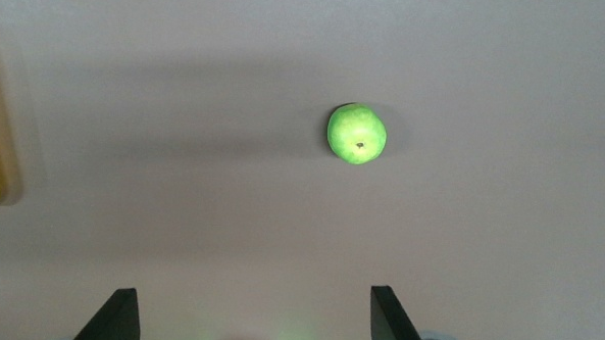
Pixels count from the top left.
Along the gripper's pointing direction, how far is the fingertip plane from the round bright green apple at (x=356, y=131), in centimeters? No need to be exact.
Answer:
35 cm
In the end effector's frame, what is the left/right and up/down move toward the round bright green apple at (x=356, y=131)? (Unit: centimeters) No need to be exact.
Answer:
Right: 11 cm, up: 4 cm
